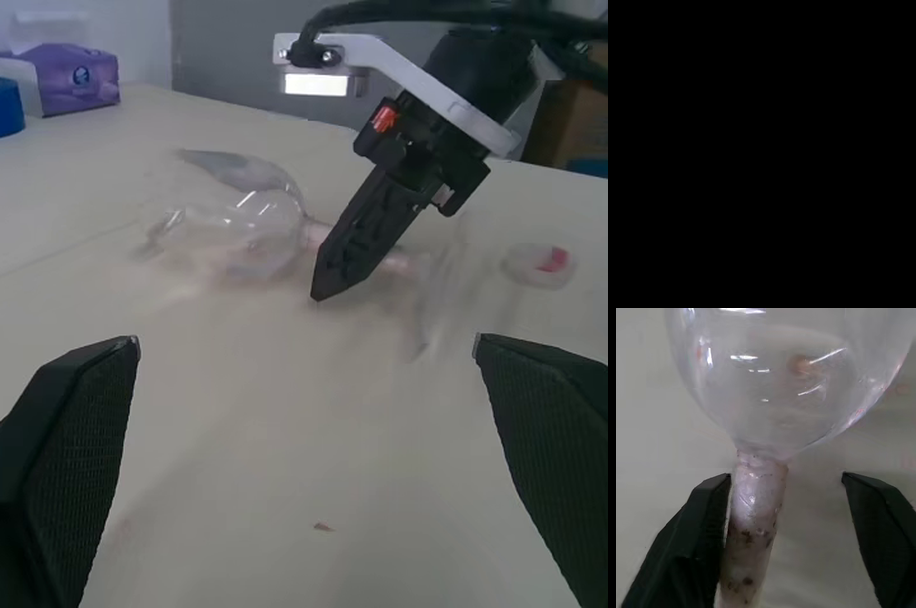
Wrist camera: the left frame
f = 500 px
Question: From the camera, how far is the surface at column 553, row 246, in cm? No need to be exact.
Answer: Somewhere near 36 centimeters.

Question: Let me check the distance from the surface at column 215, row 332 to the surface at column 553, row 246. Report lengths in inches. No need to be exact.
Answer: 10 inches or so.

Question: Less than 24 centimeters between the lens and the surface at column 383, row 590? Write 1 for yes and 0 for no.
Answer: 1

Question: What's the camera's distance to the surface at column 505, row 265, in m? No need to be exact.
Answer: 0.33 meters from the camera.

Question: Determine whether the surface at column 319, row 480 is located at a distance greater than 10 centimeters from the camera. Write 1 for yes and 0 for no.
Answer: 1

